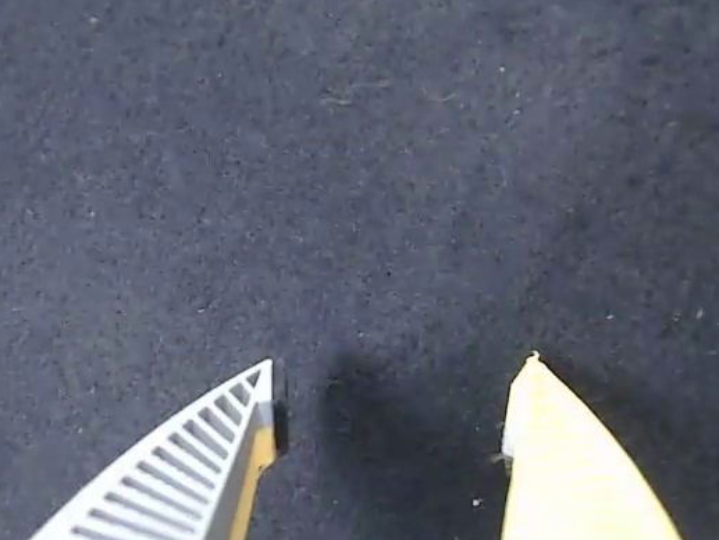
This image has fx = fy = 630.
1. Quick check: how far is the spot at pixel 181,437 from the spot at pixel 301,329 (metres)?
0.060 m
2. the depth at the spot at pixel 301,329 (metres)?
0.161 m
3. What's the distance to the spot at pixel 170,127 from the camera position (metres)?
0.174 m
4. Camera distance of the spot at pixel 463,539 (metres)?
0.149 m
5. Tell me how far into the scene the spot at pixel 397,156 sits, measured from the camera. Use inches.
6.3 in
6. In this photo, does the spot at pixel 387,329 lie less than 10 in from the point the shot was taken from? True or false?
True
